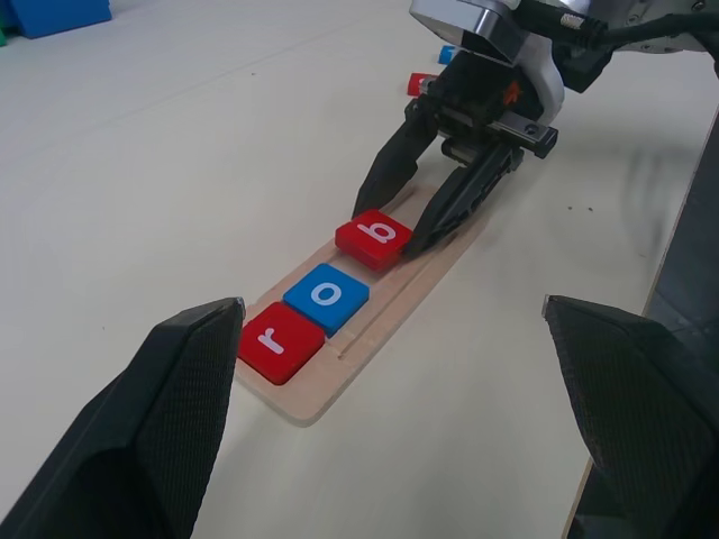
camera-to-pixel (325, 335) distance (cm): 19.6
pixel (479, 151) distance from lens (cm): 23.9
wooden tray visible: Yes
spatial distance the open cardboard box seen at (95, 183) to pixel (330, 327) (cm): Can't see any open cardboard box
